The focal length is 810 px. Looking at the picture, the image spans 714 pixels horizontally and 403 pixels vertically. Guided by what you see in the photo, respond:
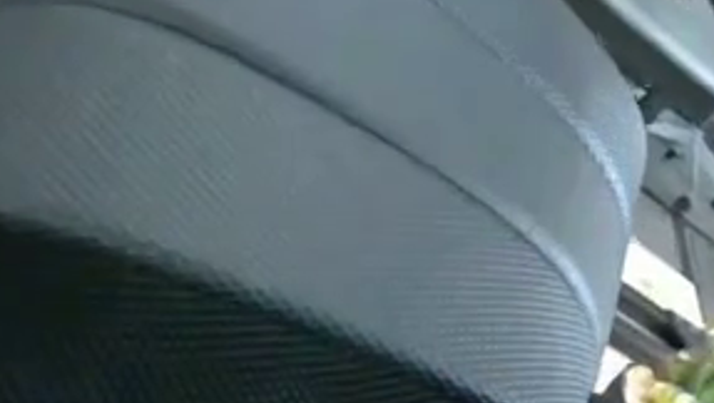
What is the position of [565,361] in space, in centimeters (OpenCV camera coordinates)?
(2.6, 2.0, 9.6)

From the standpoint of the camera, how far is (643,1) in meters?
0.90

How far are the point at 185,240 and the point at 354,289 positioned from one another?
0.02m

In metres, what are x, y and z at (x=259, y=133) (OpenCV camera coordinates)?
(-0.010, -0.007, 0.096)

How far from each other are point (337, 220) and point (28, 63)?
0.122ft

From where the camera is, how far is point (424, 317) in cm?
9.0

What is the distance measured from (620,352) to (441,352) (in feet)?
2.05

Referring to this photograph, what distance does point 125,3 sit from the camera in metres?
0.10

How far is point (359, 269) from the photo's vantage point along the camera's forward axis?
9.1 centimetres

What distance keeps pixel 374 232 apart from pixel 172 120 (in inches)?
0.97

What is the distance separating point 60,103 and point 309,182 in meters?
0.03

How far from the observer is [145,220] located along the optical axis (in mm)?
85

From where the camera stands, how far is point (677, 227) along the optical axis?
10.731ft

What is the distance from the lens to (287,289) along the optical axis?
0.281ft

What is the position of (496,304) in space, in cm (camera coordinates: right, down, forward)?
(1.7, 1.2, 9.5)

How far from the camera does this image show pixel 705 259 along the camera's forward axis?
3.24 m

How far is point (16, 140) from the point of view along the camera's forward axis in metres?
0.09
